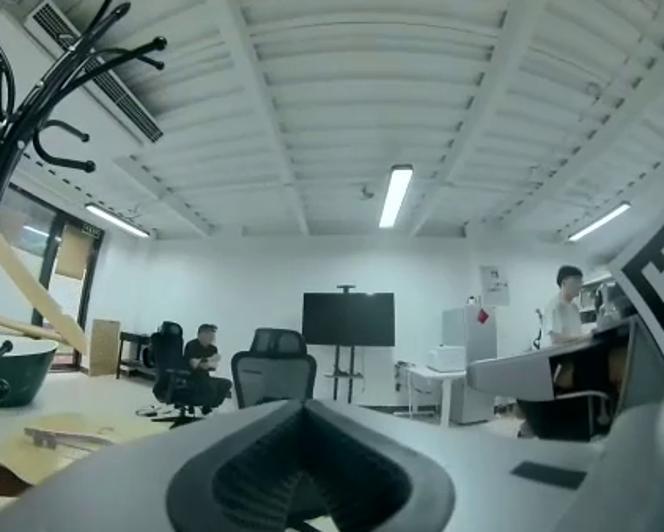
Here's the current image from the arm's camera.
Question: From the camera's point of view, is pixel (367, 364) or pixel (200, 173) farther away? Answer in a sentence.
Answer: I'd go with pixel (367, 364).

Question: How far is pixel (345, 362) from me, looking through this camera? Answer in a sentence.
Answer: I'd estimate 4.94 m.

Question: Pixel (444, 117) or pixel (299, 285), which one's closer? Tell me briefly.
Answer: Pixel (444, 117), I think.

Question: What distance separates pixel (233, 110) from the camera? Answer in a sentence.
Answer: I'd say 2.57 m.

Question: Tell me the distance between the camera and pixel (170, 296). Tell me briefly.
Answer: Approximately 5.90 m.

